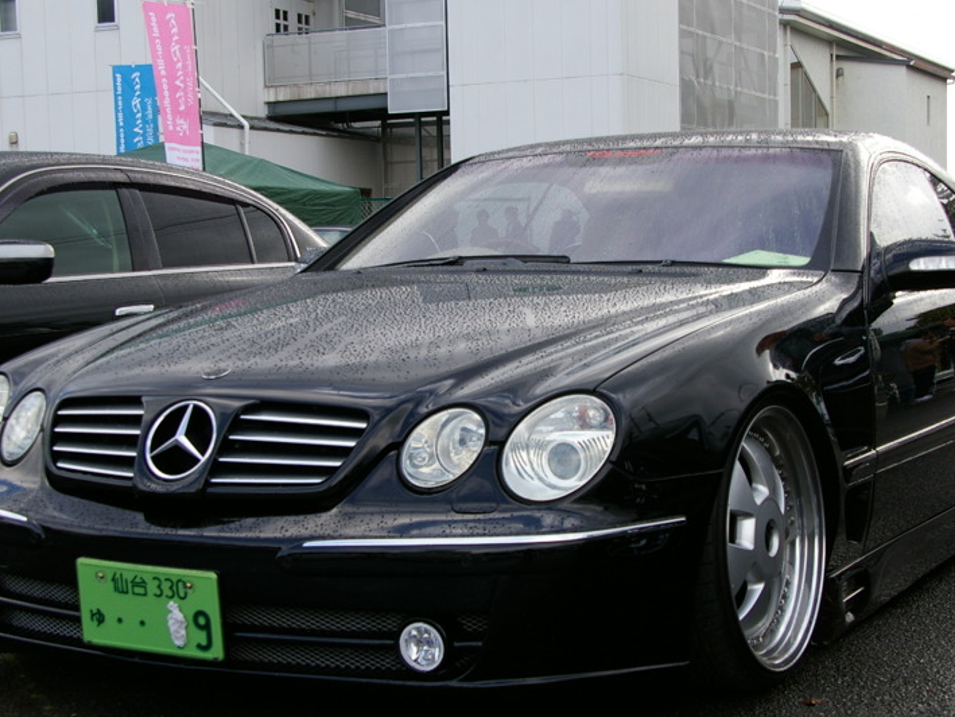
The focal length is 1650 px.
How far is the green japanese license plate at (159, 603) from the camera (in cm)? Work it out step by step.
Endpoints: (78, 601), (221, 616)
True size ~ 26.5 cm
Size in the image = sqrt((221 - 78)**2 + (616 - 601)**2) = 144 px
Distance = focal length * true size / size in the image = 1650 * 26.5 / 144 = 303.6 cm
